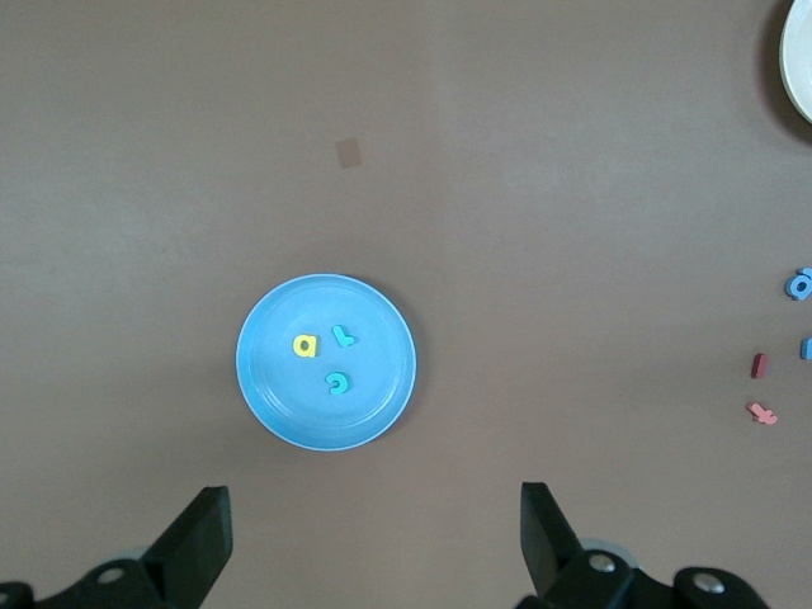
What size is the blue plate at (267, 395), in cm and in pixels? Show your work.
Physical size ≈ 19.9 cm
Edge pixels: (236, 362), (416, 362)
Apparent size = 416 − 236 = 180 px
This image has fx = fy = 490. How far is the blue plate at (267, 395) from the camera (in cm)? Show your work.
Depth = focal length × physical size / apparent size = 490 × 19.9 / 180 = 54.2 cm
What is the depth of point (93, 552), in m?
0.599
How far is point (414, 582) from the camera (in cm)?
59.7
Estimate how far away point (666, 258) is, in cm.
54.4
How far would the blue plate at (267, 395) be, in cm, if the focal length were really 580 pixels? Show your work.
Depth = focal length × physical size / apparent size = 580 × 19.9 / 180 = 64.1 cm
